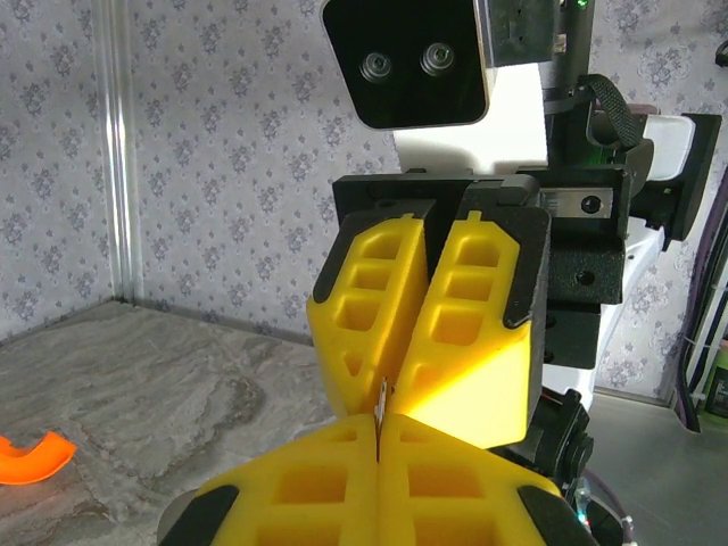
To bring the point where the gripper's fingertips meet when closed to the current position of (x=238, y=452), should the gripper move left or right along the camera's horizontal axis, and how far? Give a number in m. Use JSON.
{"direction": "left", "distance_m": 0.151}

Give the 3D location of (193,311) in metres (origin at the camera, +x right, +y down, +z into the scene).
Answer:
(-0.361, 0.077, 0.915)

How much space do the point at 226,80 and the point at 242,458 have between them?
612 millimetres

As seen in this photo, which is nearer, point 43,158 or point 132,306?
point 43,158

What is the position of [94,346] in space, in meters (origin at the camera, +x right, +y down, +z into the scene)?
(-0.431, 0.114, 0.694)

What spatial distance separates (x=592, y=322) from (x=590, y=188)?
0.04 metres

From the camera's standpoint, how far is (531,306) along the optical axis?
101mm

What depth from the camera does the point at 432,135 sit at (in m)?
0.15

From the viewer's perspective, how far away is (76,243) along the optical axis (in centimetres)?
80.4

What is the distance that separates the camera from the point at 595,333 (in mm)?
146

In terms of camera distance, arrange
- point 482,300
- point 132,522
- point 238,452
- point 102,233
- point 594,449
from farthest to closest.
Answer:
point 102,233 > point 594,449 > point 238,452 > point 132,522 > point 482,300

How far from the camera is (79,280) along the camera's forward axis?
0.82 metres

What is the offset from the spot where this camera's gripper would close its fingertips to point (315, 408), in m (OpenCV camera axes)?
(-0.074, 0.147, 0.507)

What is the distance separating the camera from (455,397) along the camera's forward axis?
0.311ft

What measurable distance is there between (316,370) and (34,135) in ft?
1.90

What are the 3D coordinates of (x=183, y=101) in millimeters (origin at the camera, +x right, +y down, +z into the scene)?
(-334, -309, 796)

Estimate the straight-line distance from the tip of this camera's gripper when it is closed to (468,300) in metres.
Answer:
0.04

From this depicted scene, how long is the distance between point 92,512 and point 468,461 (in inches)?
18.85

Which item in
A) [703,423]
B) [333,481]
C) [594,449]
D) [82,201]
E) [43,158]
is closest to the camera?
[333,481]

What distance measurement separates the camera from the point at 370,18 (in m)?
0.12

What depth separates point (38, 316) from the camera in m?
0.75

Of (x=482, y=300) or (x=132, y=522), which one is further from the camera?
(x=132, y=522)

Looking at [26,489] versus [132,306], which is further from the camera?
[132,306]

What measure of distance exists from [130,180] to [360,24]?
878 millimetres

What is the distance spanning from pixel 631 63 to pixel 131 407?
80.8 cm

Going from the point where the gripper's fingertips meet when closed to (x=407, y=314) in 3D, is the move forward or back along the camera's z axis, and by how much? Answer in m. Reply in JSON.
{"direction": "forward", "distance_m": 0.026}

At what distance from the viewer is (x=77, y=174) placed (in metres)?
0.78
